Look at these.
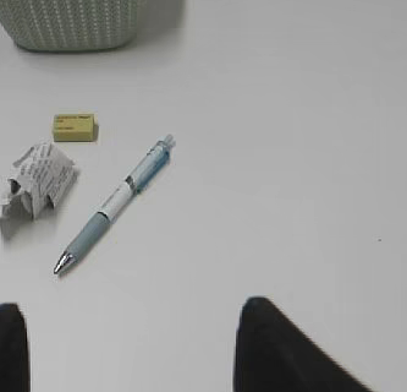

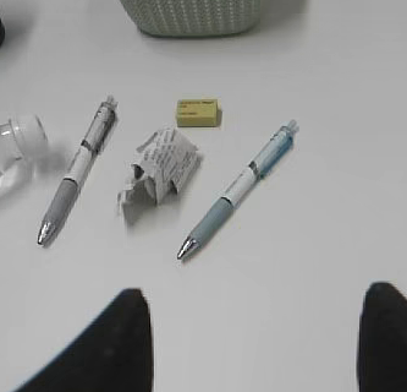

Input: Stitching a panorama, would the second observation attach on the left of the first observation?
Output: yes
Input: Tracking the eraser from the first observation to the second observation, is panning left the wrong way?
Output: yes
